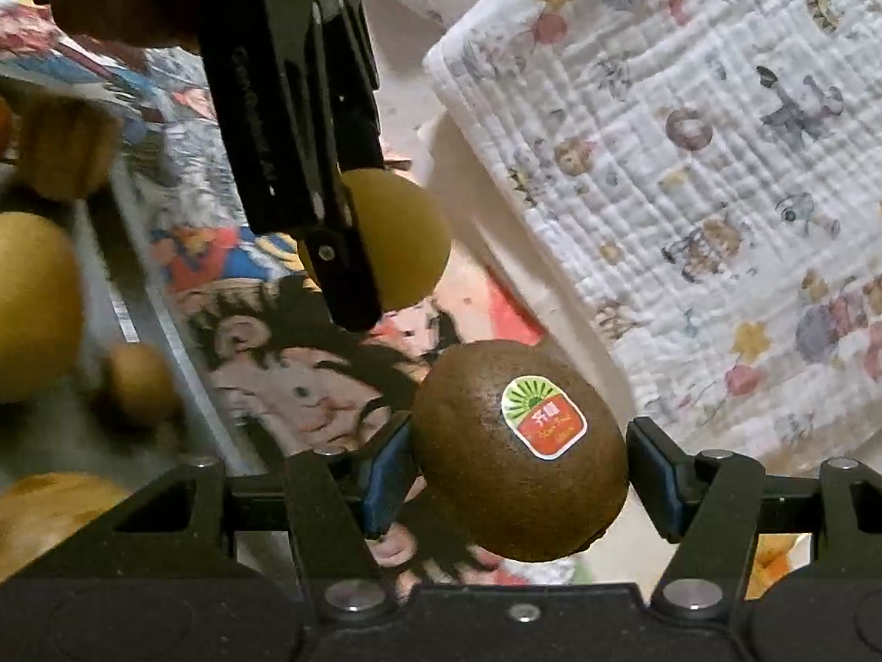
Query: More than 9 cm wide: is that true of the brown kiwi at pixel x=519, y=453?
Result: No
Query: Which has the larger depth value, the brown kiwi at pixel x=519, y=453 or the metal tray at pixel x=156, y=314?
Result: The metal tray
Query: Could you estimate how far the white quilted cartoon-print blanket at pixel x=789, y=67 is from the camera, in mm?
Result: About 388 mm
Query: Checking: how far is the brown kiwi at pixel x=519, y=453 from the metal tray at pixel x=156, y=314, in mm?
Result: About 165 mm
